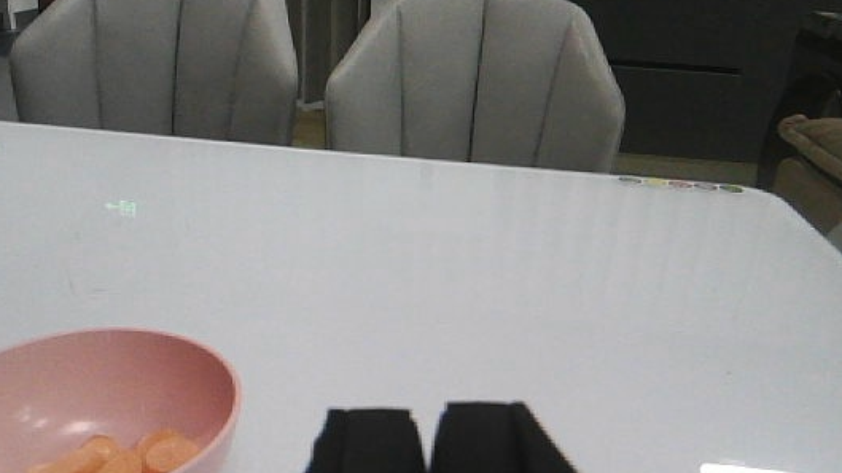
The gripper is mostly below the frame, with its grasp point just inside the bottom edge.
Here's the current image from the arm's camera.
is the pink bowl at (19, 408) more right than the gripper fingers no
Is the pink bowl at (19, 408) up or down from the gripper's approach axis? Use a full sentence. To aim directly at the pink bowl at (19, 408), the end effector must shift, in its own frame, down.
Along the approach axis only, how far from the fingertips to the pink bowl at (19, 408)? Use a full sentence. The axial distance from the jaws to the pink bowl at (19, 408) is 0.223 m.
